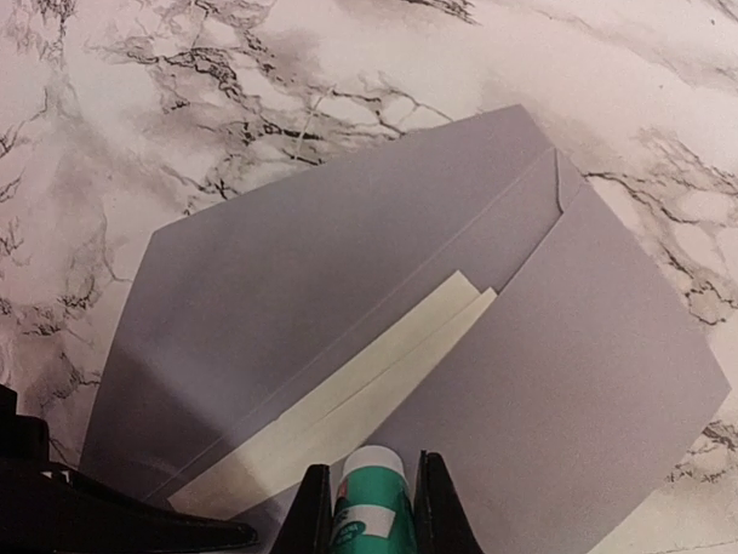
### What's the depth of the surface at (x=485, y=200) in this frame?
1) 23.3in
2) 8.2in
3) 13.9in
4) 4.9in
4

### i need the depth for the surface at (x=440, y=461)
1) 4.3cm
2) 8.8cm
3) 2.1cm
2

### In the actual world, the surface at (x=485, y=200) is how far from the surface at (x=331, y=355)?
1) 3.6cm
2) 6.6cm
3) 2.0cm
2

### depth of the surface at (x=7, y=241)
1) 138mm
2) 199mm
1

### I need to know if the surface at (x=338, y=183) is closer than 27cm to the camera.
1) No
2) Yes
2

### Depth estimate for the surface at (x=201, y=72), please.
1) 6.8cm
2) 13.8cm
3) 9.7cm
2

